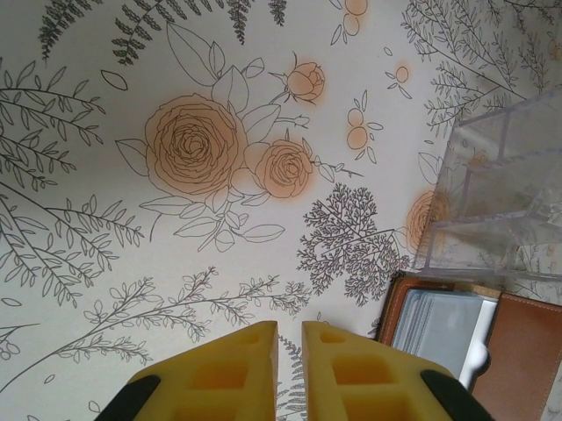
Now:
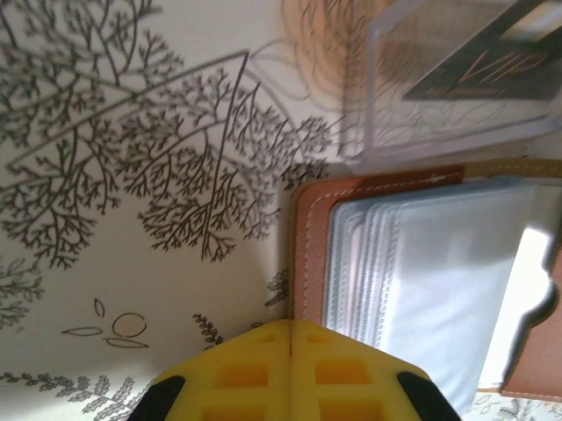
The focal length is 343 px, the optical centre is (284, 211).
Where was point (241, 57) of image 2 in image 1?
[392, 230]
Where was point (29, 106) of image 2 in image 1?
[335, 236]
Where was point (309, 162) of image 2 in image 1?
[400, 272]
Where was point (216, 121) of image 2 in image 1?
[378, 250]
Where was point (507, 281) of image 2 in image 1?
[468, 348]
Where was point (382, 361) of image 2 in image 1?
on the gripper
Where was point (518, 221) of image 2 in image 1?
[476, 314]
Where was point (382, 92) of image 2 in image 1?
[429, 250]
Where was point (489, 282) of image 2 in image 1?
[461, 345]
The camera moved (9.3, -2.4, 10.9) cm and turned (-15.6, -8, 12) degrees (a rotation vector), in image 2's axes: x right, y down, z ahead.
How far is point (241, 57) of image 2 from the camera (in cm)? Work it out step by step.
Match in image 1: (392, 230)
Lens distortion: small
Without the rotation = (392, 230) rotated by (15.6, 8, -12) degrees = (443, 104)
Disparity in x = 443 - 241 = 202 px
Pixels from centre = 443 - 284 = 159 px
Depth = (focal length × move right - pixels from centre × move ahead) / disparity = (343 × 9.3 - 159 × 10.9) / 202 = (3189.9 - 1733.1) / 202 = 1456.8 / 202 = 7.2 cm
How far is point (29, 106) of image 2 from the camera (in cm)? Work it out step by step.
Match in image 1: (335, 236)
Lens distortion: small
Without the rotation = (335, 236) rotated by (15.6, 8, -12) degrees = (381, 124)
Disparity in x = 381 - 29 = 352 px
Pixels from centre = 381 - 284 = 97 px
Depth = (focal length × move right - pixels from centre × move ahead) / disparity = (343 × 9.3 - 97 × 10.9) / 352 = (3189.9 - 1057.3) / 352 = 2132.6 / 352 = 6.1 cm
